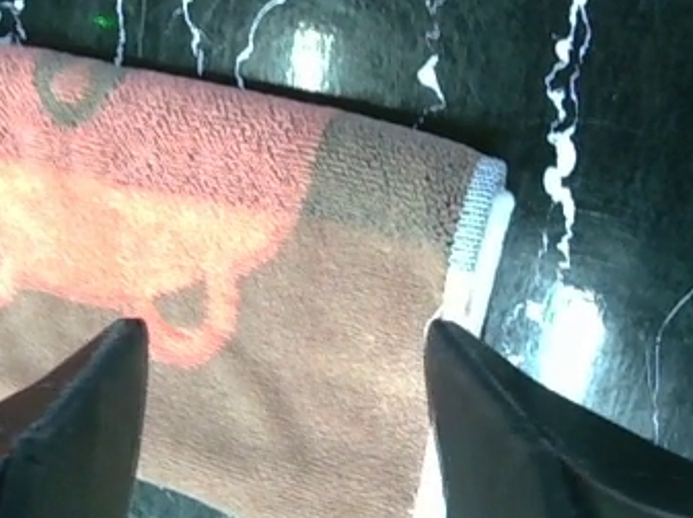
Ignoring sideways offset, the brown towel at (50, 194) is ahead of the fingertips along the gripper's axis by 9.2 cm.
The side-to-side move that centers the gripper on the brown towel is 7.5 cm to the left.
